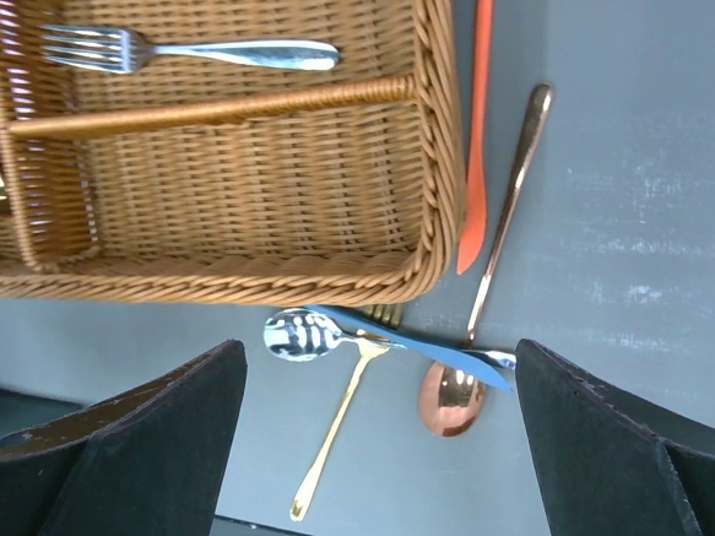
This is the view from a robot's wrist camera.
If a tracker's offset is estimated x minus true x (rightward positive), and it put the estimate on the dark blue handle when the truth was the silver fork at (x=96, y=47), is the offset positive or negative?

Positive.

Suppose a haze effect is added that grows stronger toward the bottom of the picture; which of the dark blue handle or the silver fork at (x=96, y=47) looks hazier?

The dark blue handle.

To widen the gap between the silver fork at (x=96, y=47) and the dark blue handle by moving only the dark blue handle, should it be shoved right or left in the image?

Right.

